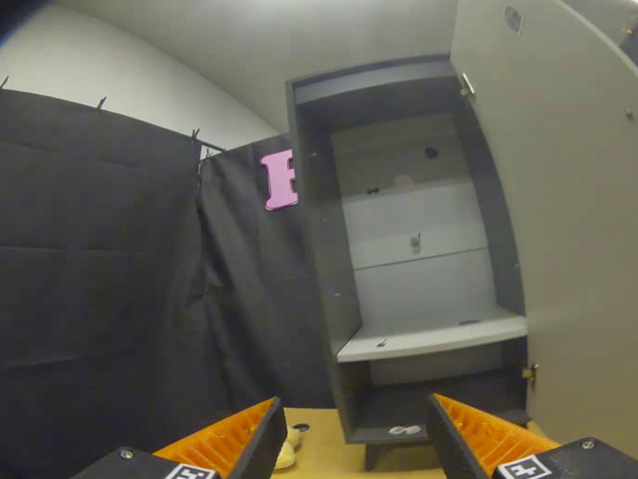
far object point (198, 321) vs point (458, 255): point (198, 321)
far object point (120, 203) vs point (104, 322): point (120, 203)
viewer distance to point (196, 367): 96.9 centimeters
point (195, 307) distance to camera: 108.5 centimeters
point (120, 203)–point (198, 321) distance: 60.0 centimeters
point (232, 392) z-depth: 101.9 centimeters
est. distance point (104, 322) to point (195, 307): 38.2 centimeters
